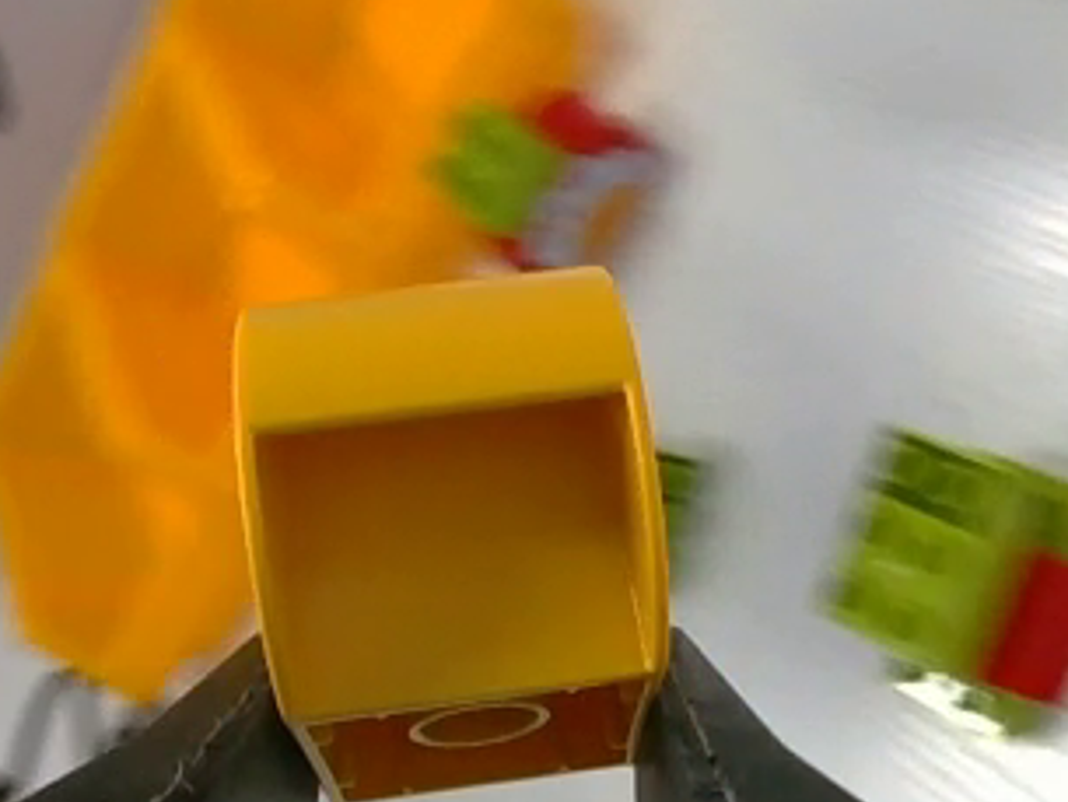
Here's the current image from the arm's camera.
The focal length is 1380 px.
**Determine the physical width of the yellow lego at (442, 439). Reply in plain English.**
To fit around the yellow lego at (442, 439), the fingers should spread 0.032 m.

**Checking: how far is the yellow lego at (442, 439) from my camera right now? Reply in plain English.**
In this image, the depth of the yellow lego at (442, 439) is roughly 0.111 m.

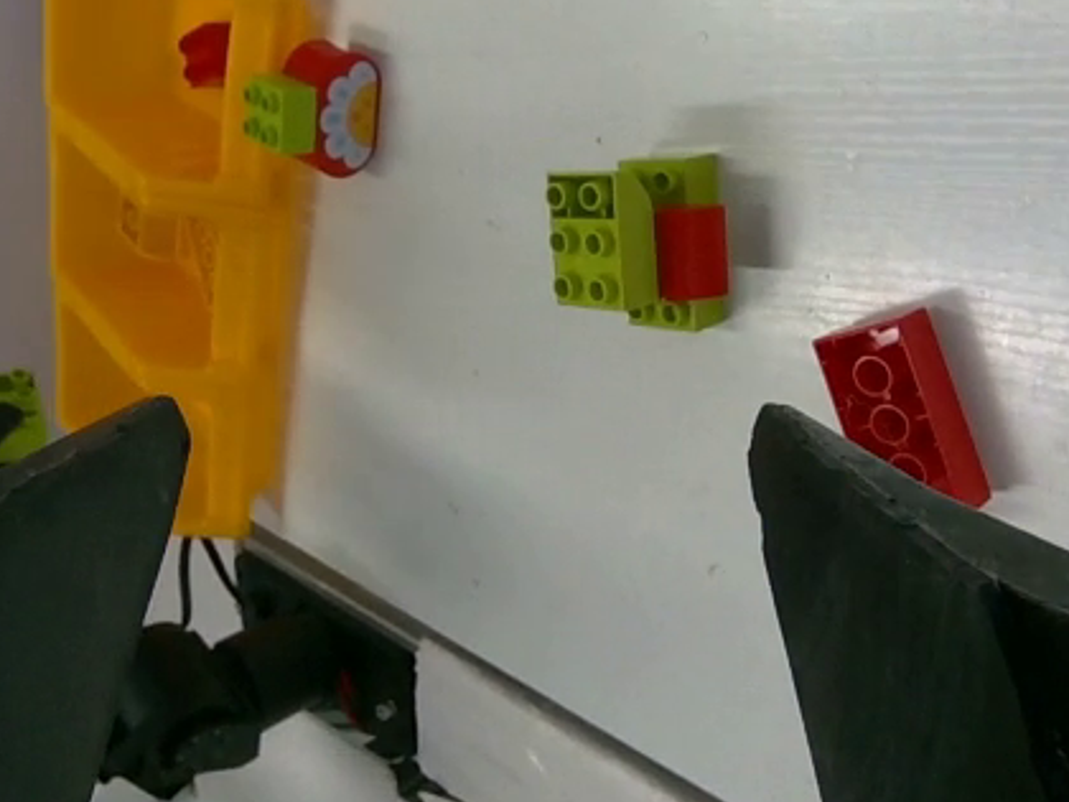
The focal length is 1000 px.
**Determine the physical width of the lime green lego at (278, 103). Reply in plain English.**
To fit around the lime green lego at (278, 103), the fingers should spread 0.034 m.

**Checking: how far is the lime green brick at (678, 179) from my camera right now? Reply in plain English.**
In this image, the depth of the lime green brick at (678, 179) is roughly 0.354 m.

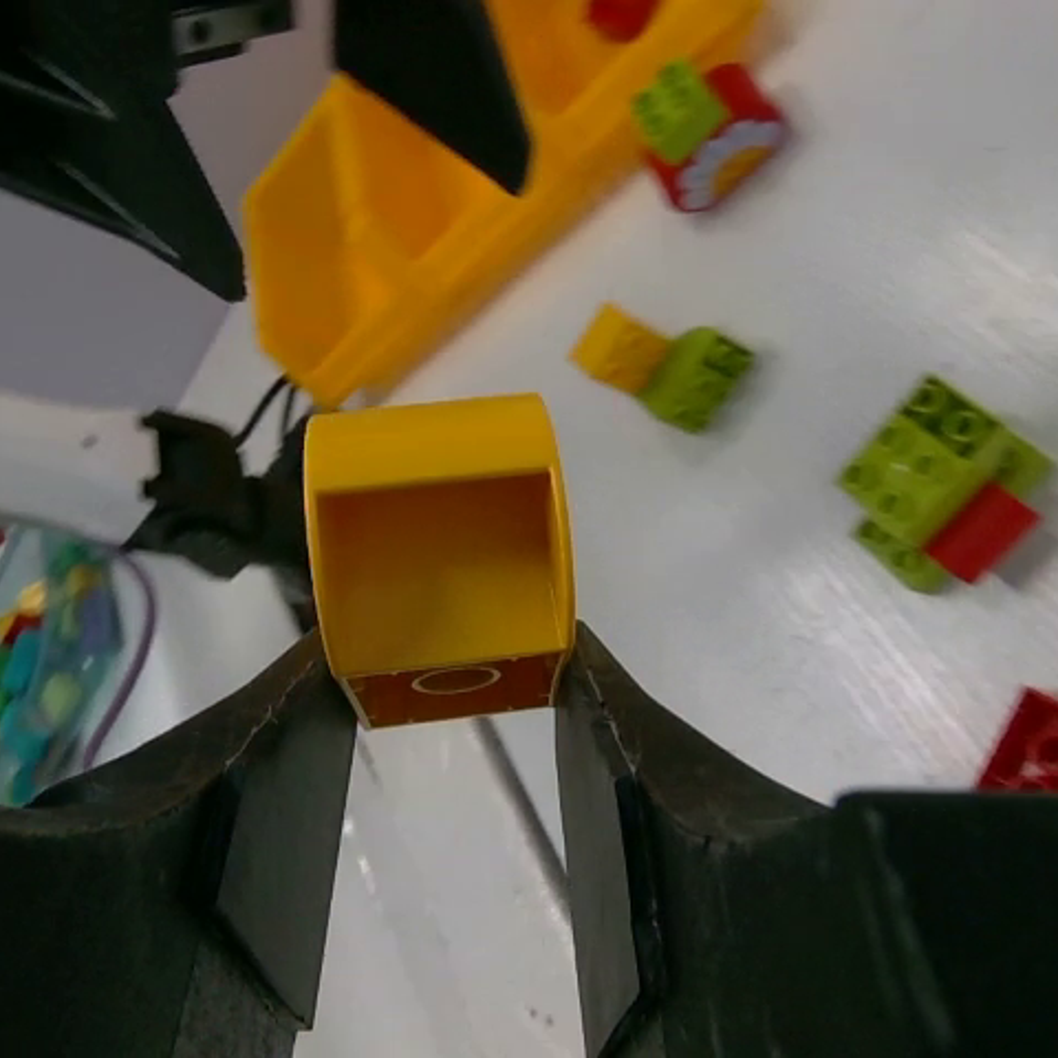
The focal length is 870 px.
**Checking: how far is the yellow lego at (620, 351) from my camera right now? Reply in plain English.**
In this image, the depth of the yellow lego at (620, 351) is roughly 0.379 m.

